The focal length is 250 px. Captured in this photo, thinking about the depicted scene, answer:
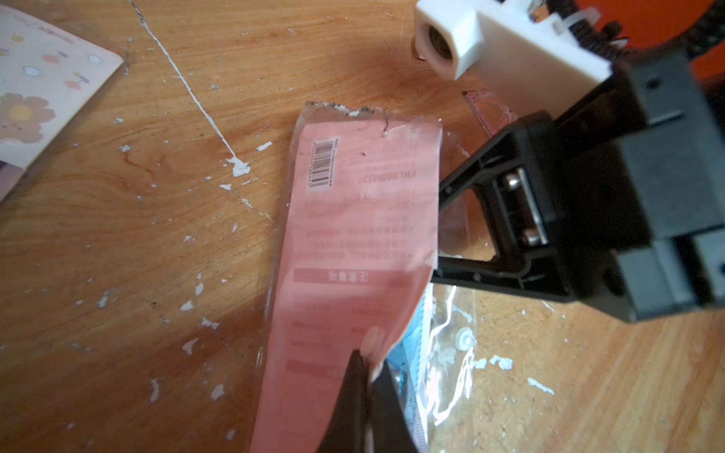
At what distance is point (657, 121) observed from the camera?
0.244 feet

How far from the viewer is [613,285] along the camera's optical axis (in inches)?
3.10

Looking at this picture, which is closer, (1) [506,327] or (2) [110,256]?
(2) [110,256]

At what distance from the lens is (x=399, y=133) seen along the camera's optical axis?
0.13 meters

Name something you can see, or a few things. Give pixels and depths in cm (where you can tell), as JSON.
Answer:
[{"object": "flowered sticker packet", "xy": [36, 90]}, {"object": "pink printed card", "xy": [364, 234], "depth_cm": 11.5}, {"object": "blue ruler", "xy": [410, 344], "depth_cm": 10.8}]

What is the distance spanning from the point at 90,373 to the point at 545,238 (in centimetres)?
18.8

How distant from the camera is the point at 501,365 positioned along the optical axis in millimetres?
153

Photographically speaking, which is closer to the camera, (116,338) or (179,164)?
(116,338)

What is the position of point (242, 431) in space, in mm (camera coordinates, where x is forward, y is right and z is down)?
(110, -54, 86)

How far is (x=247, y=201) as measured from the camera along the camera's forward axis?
5.80 inches

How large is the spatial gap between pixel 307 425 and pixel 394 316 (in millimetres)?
55

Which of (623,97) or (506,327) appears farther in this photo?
(506,327)

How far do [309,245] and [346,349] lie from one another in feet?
0.15

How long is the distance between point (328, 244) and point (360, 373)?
5.5 centimetres

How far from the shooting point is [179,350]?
0.11m

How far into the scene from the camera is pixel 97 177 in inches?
5.13

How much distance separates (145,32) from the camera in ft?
0.56

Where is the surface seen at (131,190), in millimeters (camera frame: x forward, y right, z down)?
(132, -123, -14)
